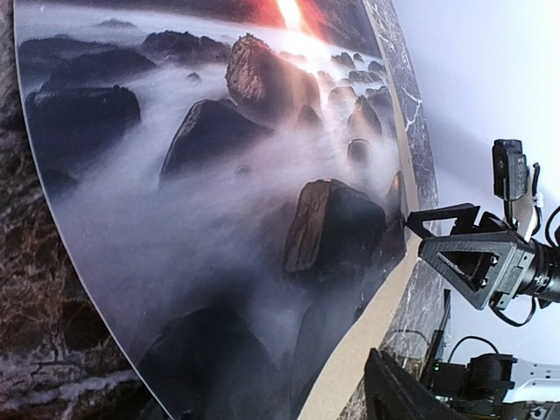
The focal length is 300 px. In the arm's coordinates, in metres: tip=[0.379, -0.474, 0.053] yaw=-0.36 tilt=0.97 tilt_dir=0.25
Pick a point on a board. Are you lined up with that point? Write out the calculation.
Board: pixel (226, 157)
Where the gripper would land if lowered vertically: (225, 350)
Error right in the picture: about 0.002 m
Error up in the picture: about 0.078 m
Picture right, in the arm's axes = (cos(yaw), sin(yaw)) = (cos(-0.36), sin(-0.36)) = (0.936, -0.352)
Picture up, in the arm's axes = (-sin(yaw), cos(yaw)) = (0.352, 0.936)
Move = error right * picture right + error up * picture up = 0.002 * (0.936, -0.352) + 0.078 * (0.352, 0.936) = (0.029, 0.072) m
Goal = tip + move = (0.379, -0.474) + (0.029, 0.072) = (0.408, -0.402) m
Distance to move = sqrt(0.029^2 + 0.072^2) = 0.078 m
Lined up (within 0.02 m)? 0.078 >= 0.02, so no
